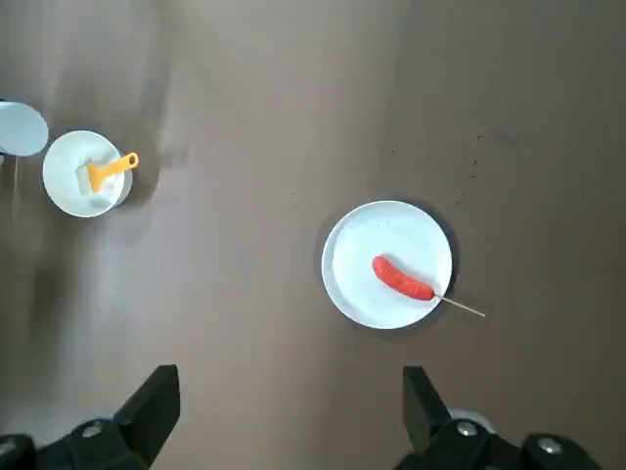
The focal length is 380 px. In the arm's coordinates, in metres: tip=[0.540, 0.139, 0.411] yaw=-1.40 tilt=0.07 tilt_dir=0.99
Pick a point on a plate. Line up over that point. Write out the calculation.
Plate: pixel (357, 259)
Where the gripper would land: (323, 256)
Error right in the picture ≈ 0.049 m
Error up in the picture ≈ -0.005 m
Picture right, in the arm's axes = (cos(yaw), sin(yaw)) = (cos(-1.40), sin(-1.40)) = (0.170, -0.985)
Picture up, in the arm's axes = (-sin(yaw), cos(yaw)) = (0.985, 0.170)
Move = error right × picture right + error up × picture up = 0.049 × (0.170, -0.985) + (-0.005) × (0.985, 0.170) = (0.003, -0.049) m
Goal = tip + move = (0.540, 0.139) + (0.003, -0.049) = (0.543, 0.090) m
Distance to move = √(0.003² + (-0.049)²) = 0.049 m
Lined up before the move (within 0.02 m)? 0.049 ≥ 0.02, so no
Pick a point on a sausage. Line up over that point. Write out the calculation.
Sausage: pixel (401, 280)
Where the gripper would land: (323, 256)
Error right in the picture ≈ 0.108 m
Error up in the picture ≈ -0.032 m
Picture right, in the arm's axes = (cos(yaw), sin(yaw)) = (cos(-1.40), sin(-1.40)) = (0.170, -0.985)
Picture up, in the arm's axes = (-sin(yaw), cos(yaw)) = (0.985, 0.170)
Move = error right × picture right + error up × picture up = 0.108 × (0.170, -0.985) + (-0.032) × (0.985, 0.170) = (-0.013, -0.112) m
Goal = tip + move = (0.540, 0.139) + (-0.013, -0.112) = (0.527, 0.027) m
Distance to move = √((-0.013)² + (-0.112)²) = 0.113 m
Lined up before the move (within 0.02 m)? 0.113 ≥ 0.02, so no
